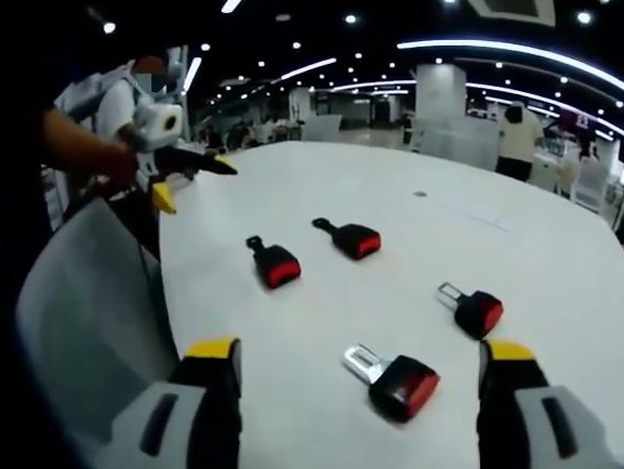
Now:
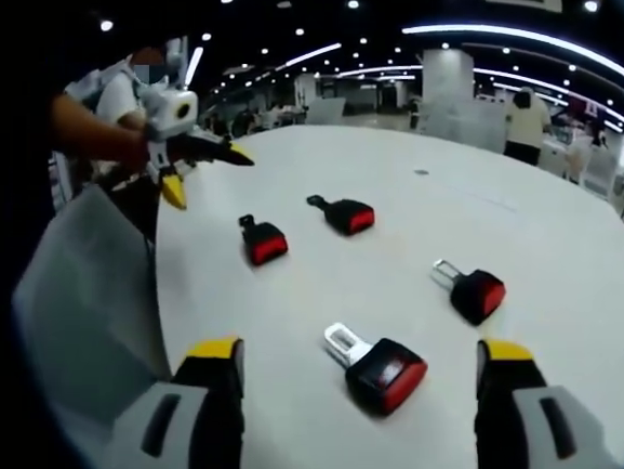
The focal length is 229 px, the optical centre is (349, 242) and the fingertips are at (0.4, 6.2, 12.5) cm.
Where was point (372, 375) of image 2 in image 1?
[394, 388]
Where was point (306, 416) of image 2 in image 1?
[333, 428]
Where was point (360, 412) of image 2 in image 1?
[382, 421]
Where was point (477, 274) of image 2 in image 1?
[478, 295]
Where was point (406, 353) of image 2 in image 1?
[421, 367]
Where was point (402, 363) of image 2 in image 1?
[419, 376]
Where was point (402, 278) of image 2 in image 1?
[410, 300]
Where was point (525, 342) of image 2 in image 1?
[526, 343]
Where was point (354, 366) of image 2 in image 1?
[376, 382]
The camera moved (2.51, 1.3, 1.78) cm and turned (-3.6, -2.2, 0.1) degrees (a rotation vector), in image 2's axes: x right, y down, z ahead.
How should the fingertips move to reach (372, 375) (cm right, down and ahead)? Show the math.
Match in image 1: (394, 388)
Lens distortion: too large to triangulate
Depth ≈ 13.6 cm
Right of the camera ≈ 1.6 cm
Down from the camera ≈ 9.0 cm
Offset = (right, down, depth) - fingertips = (1.6, 9.0, 13.6) - (0.4, 6.2, 12.5) = (1.2, 2.8, 1.1) cm
Between the fingers? no
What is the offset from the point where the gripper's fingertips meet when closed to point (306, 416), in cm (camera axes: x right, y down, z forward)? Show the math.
Match in image 1: (333, 428)
Lens distortion: too large to triangulate
Depth ≈ 13.4 cm
Right of the camera ≈ -3.3 cm
Down from the camera ≈ 13.1 cm
Offset = (right, down, depth) - fingertips = (-3.3, 13.1, 13.4) - (0.4, 6.2, 12.5) = (-3.7, 6.9, 0.9) cm
Between the fingers? no
